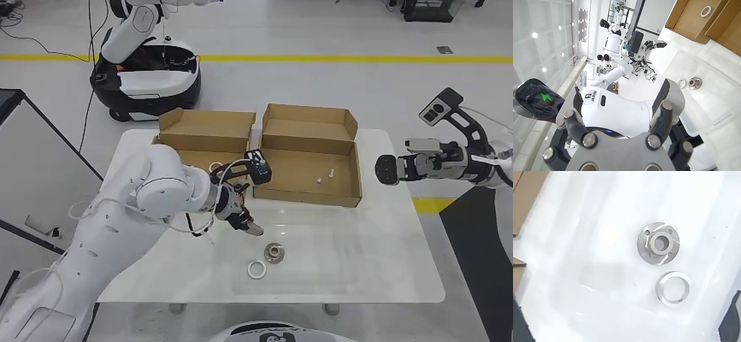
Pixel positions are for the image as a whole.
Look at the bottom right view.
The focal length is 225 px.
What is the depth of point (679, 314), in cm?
31.7
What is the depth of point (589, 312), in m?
0.31
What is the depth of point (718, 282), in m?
0.32
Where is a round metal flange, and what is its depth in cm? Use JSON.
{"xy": [658, 244], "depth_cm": 28.3}
